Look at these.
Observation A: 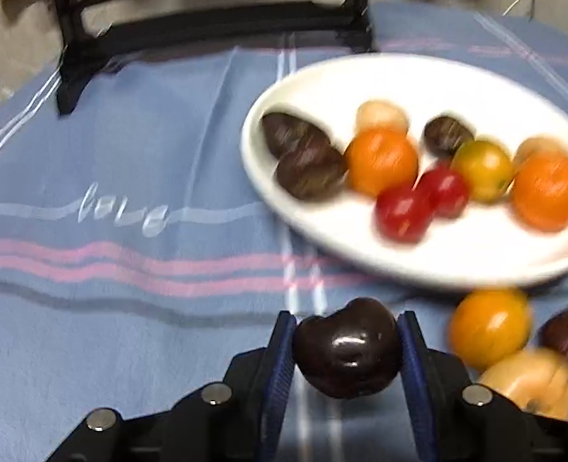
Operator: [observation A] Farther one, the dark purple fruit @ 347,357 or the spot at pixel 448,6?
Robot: spot at pixel 448,6
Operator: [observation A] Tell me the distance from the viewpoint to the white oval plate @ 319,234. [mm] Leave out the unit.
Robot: 176
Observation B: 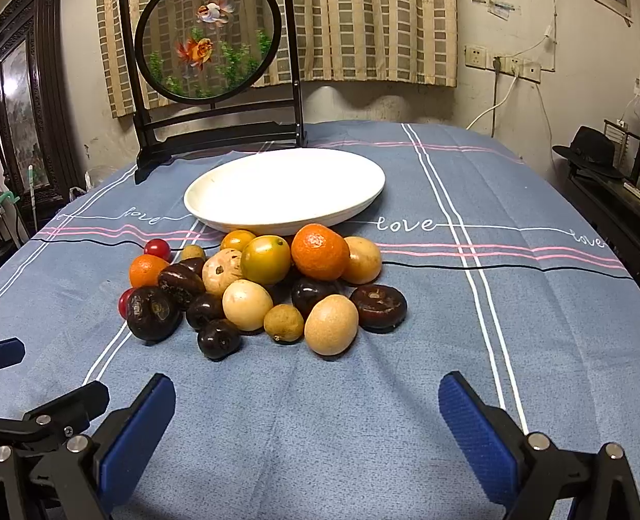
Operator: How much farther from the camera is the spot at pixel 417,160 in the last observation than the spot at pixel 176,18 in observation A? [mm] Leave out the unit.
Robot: 98
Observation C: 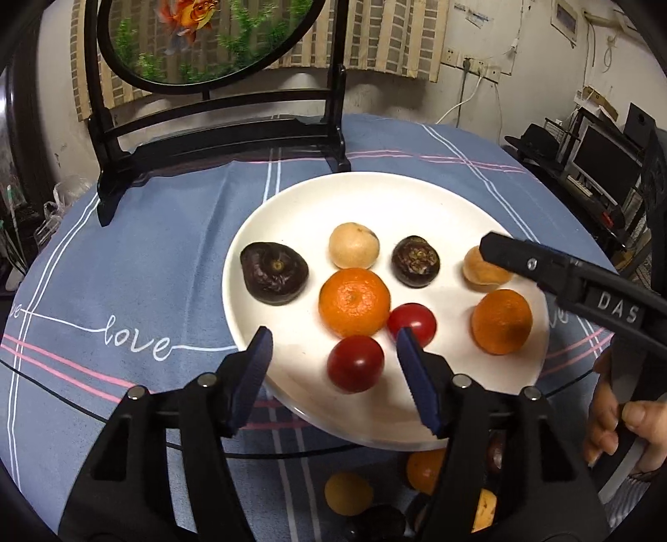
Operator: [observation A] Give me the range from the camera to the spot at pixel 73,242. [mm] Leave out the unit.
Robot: 221
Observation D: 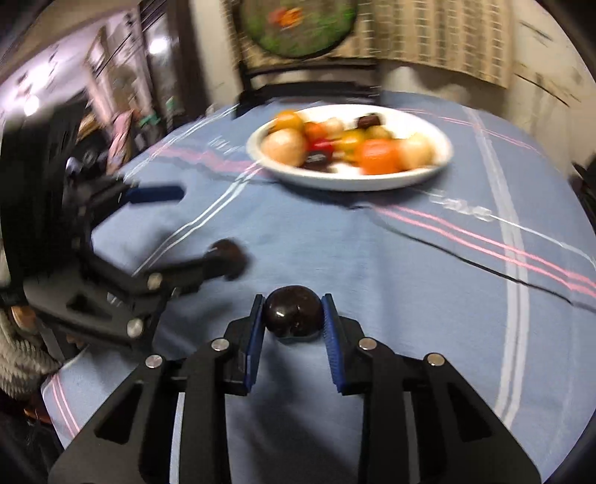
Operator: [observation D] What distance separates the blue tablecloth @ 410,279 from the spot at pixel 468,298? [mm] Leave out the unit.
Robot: 47
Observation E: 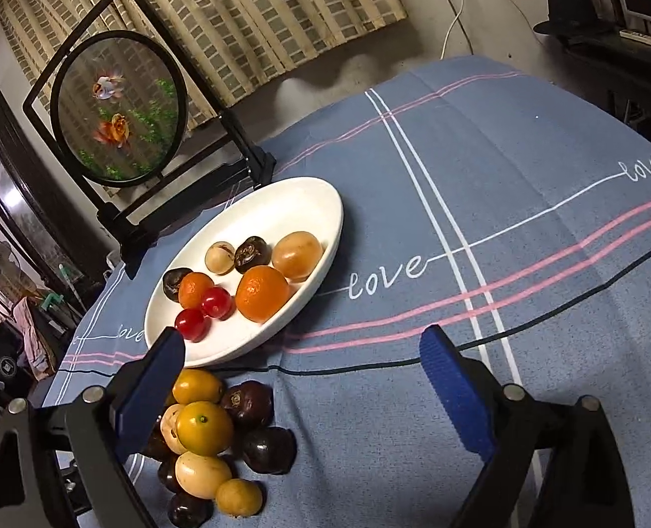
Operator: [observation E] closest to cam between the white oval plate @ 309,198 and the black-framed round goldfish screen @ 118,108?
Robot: white oval plate
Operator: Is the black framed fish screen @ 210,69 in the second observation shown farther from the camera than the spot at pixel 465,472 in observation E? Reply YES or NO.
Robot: YES
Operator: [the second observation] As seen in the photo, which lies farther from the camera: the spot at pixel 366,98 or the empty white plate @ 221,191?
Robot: spot at pixel 366,98
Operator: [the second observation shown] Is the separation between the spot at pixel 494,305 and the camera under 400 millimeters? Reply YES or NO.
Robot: YES
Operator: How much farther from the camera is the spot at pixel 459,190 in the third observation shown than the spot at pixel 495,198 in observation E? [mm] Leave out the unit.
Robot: 90
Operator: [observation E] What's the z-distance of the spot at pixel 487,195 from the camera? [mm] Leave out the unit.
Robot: 219
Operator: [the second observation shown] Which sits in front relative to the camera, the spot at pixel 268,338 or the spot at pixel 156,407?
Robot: spot at pixel 156,407
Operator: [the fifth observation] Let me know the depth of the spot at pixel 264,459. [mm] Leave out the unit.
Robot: 150
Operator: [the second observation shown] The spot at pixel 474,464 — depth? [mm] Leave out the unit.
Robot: 71
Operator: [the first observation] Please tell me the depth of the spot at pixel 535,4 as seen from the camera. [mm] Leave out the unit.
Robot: 862
